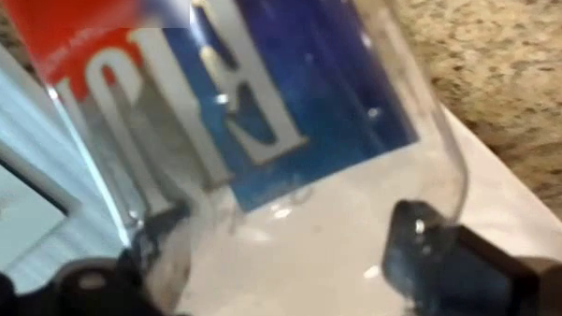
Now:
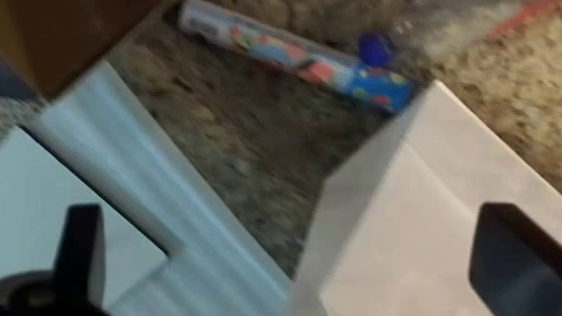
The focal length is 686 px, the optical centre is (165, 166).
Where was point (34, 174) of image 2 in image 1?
out of view
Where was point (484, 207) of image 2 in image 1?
moved
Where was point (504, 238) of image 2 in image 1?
on the gripper
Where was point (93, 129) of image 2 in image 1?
out of view
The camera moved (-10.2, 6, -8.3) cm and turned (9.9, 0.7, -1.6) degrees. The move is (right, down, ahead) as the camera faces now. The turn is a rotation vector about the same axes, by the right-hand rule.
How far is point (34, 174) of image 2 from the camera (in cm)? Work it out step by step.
In image 1: out of view, so can't triangulate
Depth ≈ 71.6 cm
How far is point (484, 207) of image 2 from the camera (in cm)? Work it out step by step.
In image 1: it moved, so can't triangulate
Depth ≈ 15.7 cm
